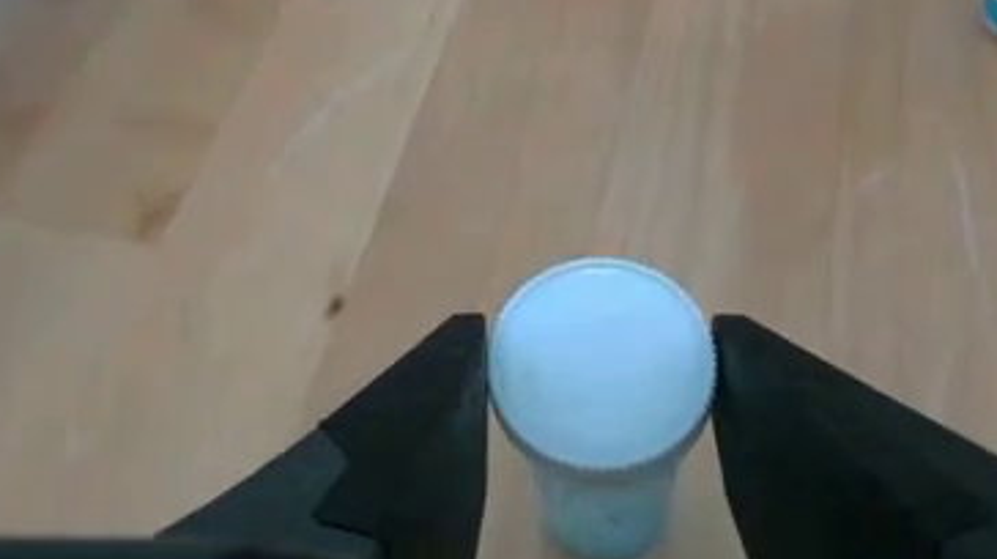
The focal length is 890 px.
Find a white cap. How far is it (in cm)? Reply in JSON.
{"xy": [603, 360], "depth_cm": 10.2}
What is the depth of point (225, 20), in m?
0.230
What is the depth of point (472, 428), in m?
0.089
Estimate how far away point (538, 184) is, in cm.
19.2
